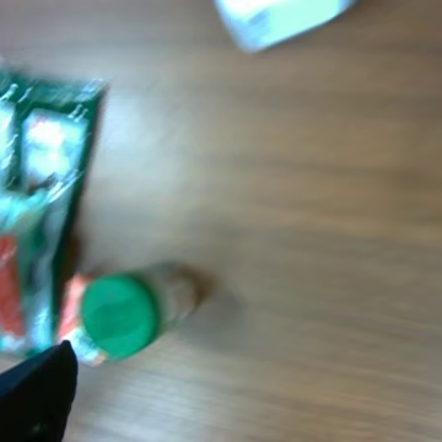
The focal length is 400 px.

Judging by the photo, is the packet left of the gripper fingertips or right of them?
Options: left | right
left
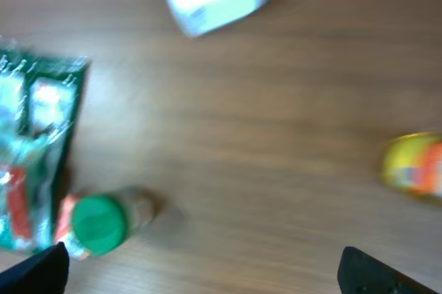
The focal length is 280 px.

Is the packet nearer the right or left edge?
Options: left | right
left
